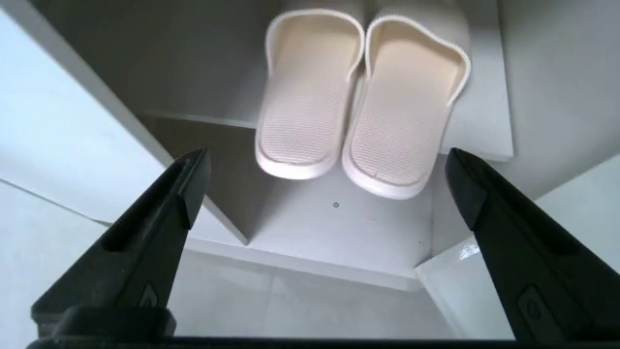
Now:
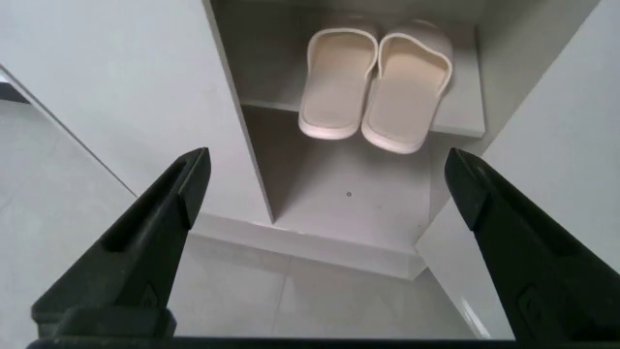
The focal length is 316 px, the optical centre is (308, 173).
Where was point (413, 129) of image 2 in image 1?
[415, 161]
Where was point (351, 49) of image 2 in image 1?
[326, 38]
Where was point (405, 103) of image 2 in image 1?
[403, 119]
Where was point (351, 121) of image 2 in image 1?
[326, 153]
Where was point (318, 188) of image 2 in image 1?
[299, 200]
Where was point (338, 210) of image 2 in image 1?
[324, 227]
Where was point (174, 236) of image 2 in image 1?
on the gripper
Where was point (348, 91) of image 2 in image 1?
[323, 103]
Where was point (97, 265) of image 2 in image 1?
on the gripper
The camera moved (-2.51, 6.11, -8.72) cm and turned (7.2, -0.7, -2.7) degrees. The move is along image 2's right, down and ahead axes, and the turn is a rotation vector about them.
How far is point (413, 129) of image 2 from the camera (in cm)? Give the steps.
Same point in image 1: (415, 161)
Lens distortion: small
Corrected for the turn = (415, 161) rotated by (-7.2, 0.7, 2.7) degrees = (419, 206)
Parallax in y = 206 − 129 = 77 px
Pixels from centre = 206 − 173 = 33 px
Depth = (focal length × move down − pixels from centre × move ahead) / parallax = (316 × 6.11 − 33 × (-8.72)) / 77 = (1930.76 − (-287.76)) / 77 = 2218.52 / 77 = 28.8 cm
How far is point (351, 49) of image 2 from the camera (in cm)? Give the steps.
Same point in image 1: (326, 38)
Lens distortion: small
Corrected for the turn = (326, 38) rotated by (-7.2, 0.7, 2.7) degrees = (334, 84)
Parallax in y = 84 − 49 = 35 px
Pixels from centre = 84 − 173 = -89 px
Depth = (focal length × move down − pixels from centre × move ahead) / parallax = (316 × 6.11 − (-89) × (-8.72)) / 35 = (1930.76 − 776.08) / 35 = 1154.68 / 35 = 33.0 cm
